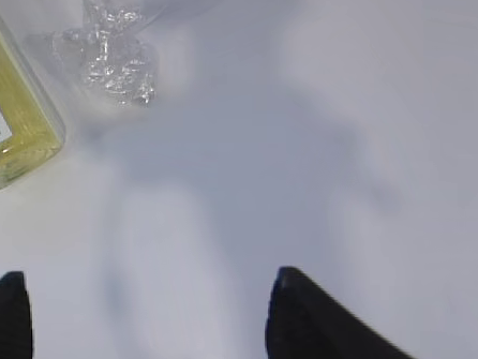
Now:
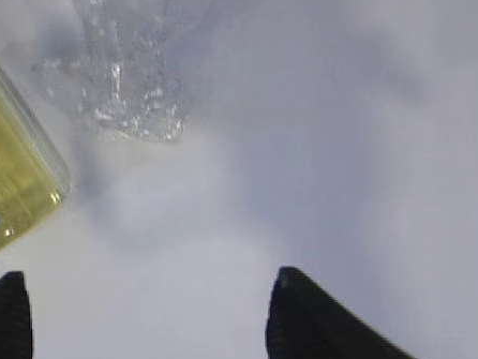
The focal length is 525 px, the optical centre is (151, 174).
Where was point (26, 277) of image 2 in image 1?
[24, 211]
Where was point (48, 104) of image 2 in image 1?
[53, 78]
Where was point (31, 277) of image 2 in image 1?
[29, 211]
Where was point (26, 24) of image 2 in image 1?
[41, 21]
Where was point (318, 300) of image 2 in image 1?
on the gripper
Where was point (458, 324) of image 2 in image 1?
[360, 246]
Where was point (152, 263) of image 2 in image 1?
[125, 199]
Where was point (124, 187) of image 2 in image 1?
[106, 139]
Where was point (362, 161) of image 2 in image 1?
[283, 120]
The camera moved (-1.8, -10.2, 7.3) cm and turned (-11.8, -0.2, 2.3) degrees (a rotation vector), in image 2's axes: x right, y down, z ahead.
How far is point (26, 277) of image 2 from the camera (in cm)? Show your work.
Match in image 1: (24, 211)
Lens distortion: small
Without the rotation = (24, 211) rotated by (11.8, 0.2, -2.3) degrees = (25, 108)
Shift in y = 108 - 277 = -169 px
Pixels from centre = 108 - 174 = -66 px
Depth = (focal length × move down - pixels from centre × move ahead) / shift = (525 × (-10.2) - (-66) × 7.3) / (-169) = (-5355 - (-481.8)) / (-169) = -4873.2 / (-169) = 28.8 cm
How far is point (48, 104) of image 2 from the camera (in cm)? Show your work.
Match in image 1: (53, 78)
Lens distortion: small
Without the rotation = (53, 78) rotated by (11.8, 0.2, -2.3) degrees = (43, -35)
Shift in y = -35 - 104 = -139 px
Pixels from centre = -35 - 174 = -209 px
Depth = (focal length × move down - pixels from centre × move ahead) / shift = (525 × (-10.2) - (-209) × 7.3) / (-139) = (-5355 - (-1525.7)) / (-139) = -3829.3 / (-139) = 27.5 cm
